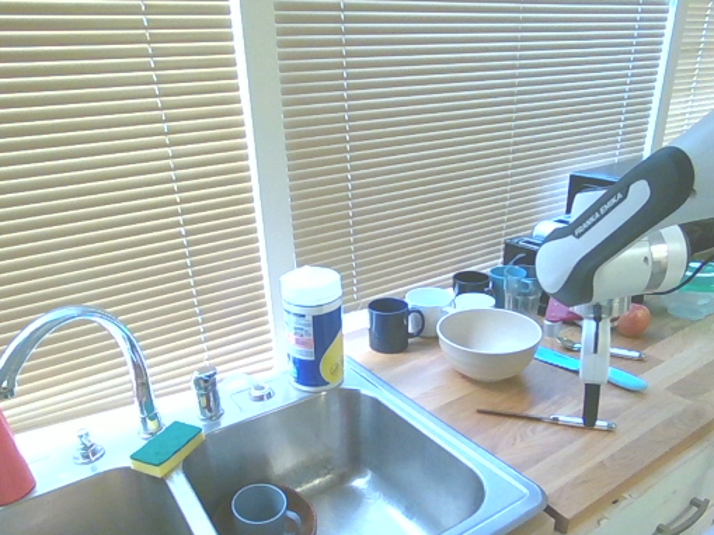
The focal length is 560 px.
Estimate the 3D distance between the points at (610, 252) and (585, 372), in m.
0.226
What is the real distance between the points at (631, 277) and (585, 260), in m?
0.081
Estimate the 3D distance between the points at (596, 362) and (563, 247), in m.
0.190
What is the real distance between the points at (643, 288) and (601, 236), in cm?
12.8
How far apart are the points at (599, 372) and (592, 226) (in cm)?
23.9
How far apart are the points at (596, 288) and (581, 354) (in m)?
0.130
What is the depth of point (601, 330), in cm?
74.9
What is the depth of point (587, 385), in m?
0.802
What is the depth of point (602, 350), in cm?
74.2
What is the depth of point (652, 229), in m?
0.552
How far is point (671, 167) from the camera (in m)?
0.508
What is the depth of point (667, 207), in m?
0.520
